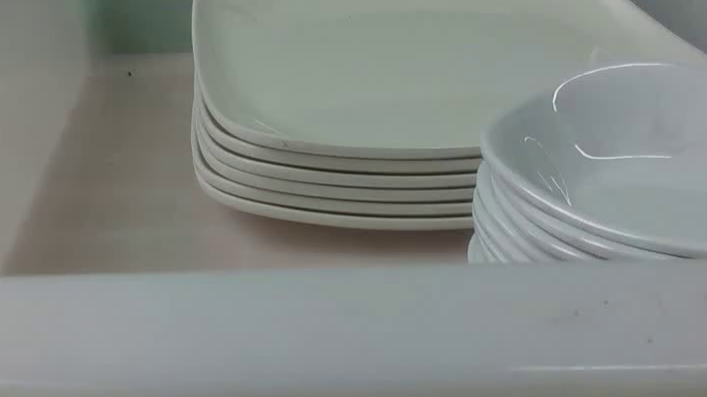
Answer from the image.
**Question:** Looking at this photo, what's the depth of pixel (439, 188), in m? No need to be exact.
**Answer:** around 0.38 m

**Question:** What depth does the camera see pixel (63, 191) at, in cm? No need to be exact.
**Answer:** around 46 cm

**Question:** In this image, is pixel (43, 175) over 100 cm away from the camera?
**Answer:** no

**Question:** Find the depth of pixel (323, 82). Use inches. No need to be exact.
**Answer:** around 19 in

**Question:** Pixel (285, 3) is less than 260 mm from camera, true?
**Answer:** no

